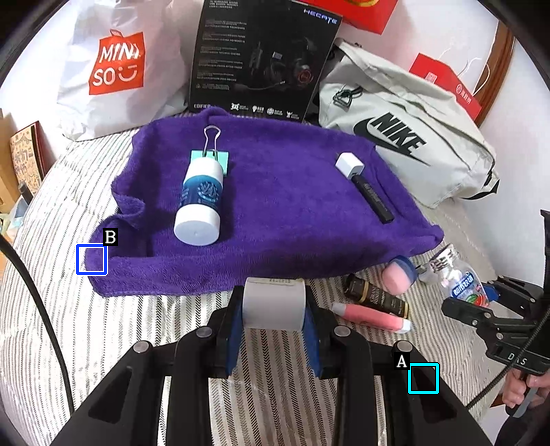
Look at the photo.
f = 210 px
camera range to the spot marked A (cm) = 4.6
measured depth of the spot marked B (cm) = 10.5
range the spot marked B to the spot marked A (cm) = 18.9
